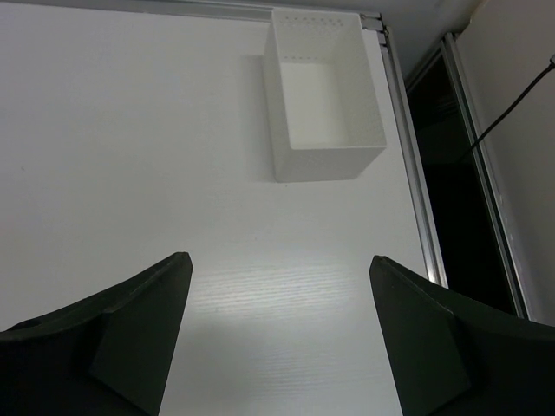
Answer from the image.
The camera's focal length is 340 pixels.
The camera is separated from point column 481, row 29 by 24.9 in.
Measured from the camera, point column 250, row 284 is 16.7 in away.
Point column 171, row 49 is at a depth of 19.7 in.
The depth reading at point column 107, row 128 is 17.6 in.
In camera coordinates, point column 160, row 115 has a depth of 18.3 in.
